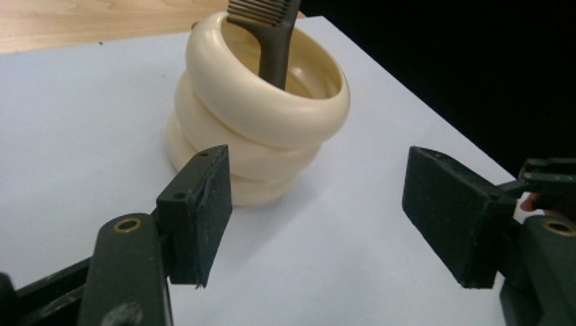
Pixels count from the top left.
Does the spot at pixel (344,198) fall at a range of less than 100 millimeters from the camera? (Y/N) N
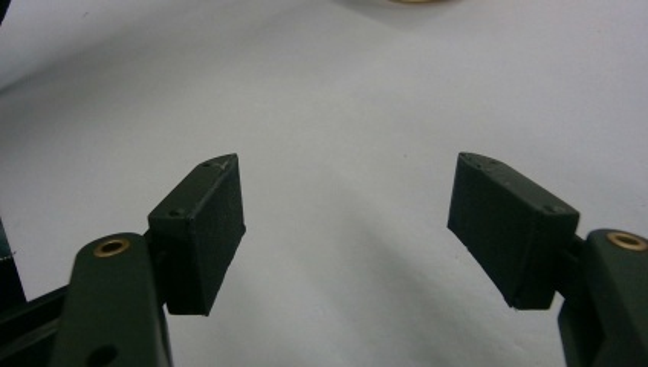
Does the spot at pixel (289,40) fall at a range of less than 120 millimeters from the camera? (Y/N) N
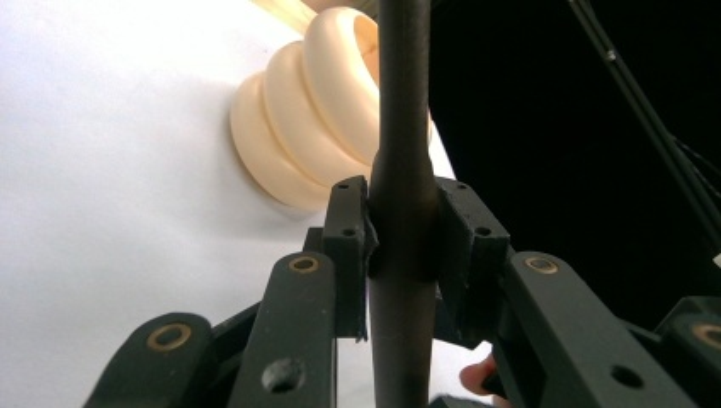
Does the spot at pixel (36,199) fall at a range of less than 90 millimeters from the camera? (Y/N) N
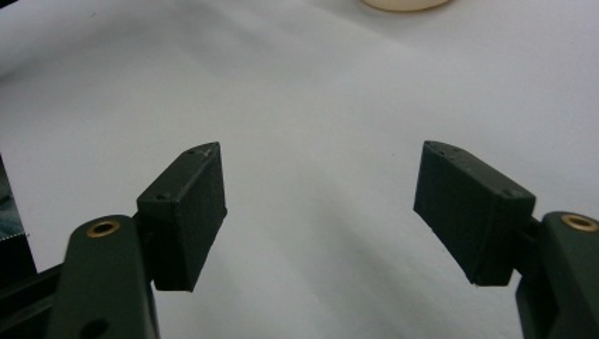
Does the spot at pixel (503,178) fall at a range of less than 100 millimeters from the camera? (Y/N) Y
